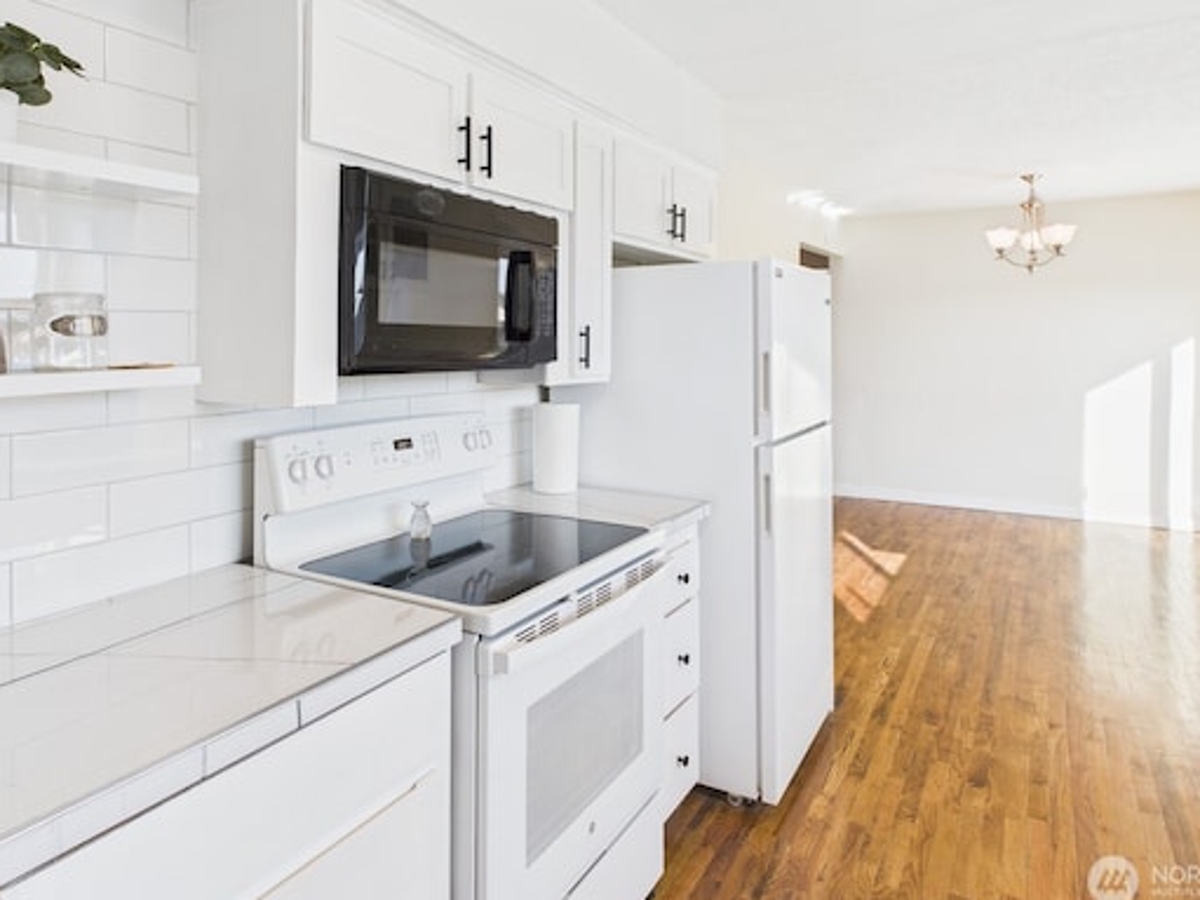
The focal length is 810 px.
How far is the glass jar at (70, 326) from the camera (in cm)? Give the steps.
Endpoints: (69, 292), (69, 369)
Physical size ~ 13.0 cm
Apparent size = 369 - 292 = 77 px
Distance from the camera = focal length * physical size / apparent size = 810 * 13.0 / 77 = 136.8 cm
